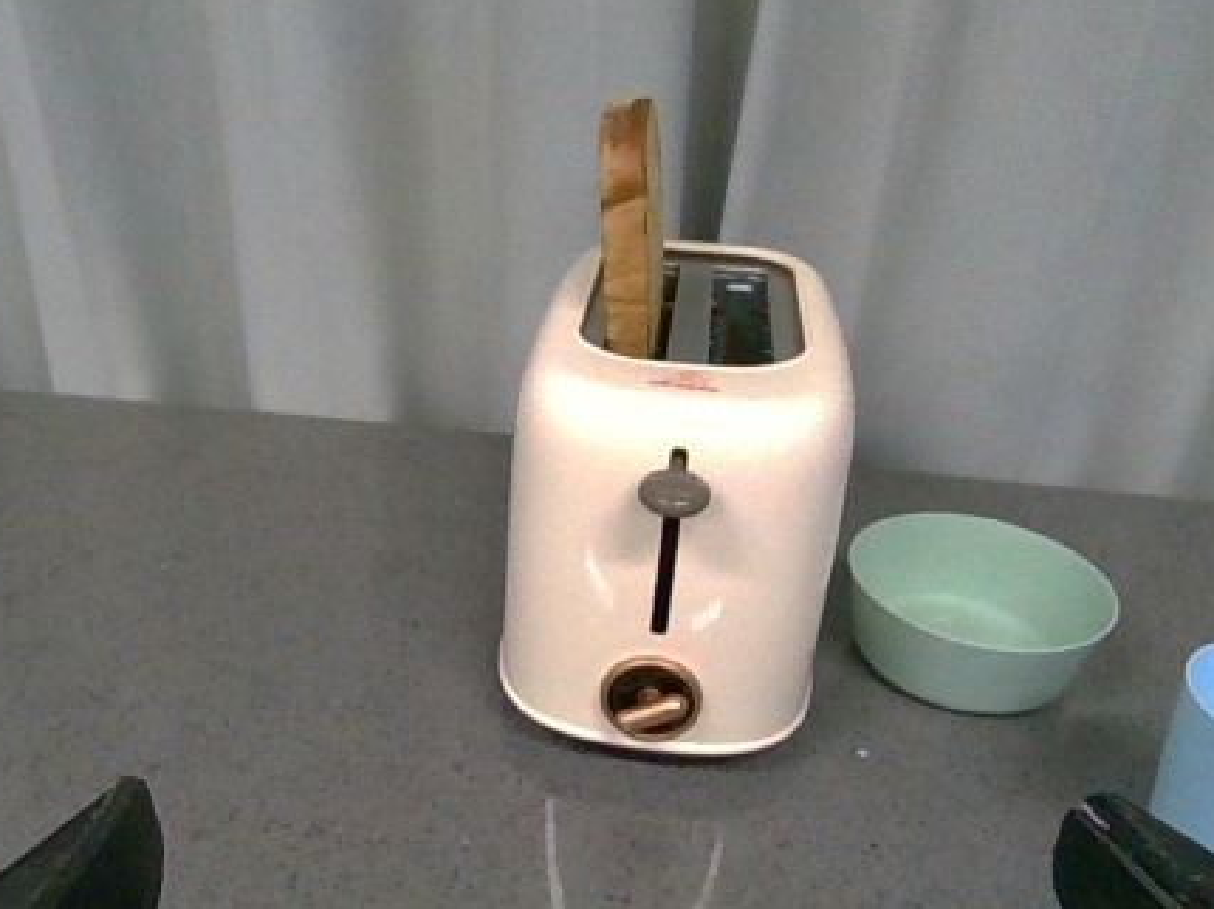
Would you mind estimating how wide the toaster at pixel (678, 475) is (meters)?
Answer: I'd say 0.121 m.
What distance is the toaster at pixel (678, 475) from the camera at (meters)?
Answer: 0.374 m.
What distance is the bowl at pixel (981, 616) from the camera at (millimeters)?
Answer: Approximately 571 mm.
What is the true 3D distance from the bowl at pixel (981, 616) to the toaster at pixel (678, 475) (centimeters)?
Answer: 27.6 cm or so.
